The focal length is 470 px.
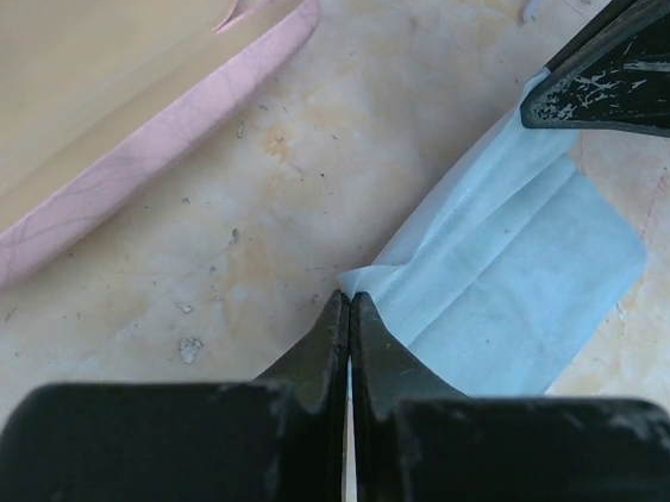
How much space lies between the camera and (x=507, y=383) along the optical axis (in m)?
0.18

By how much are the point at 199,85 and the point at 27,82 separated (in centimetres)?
9.4

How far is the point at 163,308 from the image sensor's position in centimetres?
16.8

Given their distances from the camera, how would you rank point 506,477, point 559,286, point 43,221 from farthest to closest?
1. point 559,286
2. point 43,221
3. point 506,477

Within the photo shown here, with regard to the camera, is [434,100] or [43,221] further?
[434,100]

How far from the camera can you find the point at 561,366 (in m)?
0.18

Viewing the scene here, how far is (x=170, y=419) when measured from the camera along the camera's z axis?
33mm

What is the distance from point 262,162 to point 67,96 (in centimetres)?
7.8

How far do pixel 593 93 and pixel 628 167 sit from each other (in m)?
0.07

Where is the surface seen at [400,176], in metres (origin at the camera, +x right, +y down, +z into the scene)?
(0.026, -0.030, 0.187)

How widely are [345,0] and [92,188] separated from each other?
5.40 inches

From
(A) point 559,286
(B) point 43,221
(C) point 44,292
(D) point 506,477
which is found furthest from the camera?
(A) point 559,286

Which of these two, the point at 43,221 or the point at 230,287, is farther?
the point at 230,287

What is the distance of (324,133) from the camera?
187 millimetres

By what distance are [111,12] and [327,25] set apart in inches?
3.43

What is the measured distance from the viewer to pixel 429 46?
0.20 m

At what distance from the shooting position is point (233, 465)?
3.1 cm

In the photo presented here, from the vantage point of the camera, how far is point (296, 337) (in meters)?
0.17

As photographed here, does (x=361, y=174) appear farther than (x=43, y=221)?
Yes

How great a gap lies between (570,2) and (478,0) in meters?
0.05

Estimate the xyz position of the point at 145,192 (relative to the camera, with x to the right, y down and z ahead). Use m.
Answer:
(-0.070, -0.022, 0.175)

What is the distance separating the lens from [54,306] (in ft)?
0.54

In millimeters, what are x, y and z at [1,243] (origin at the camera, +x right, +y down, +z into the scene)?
(-82, -2, 116)
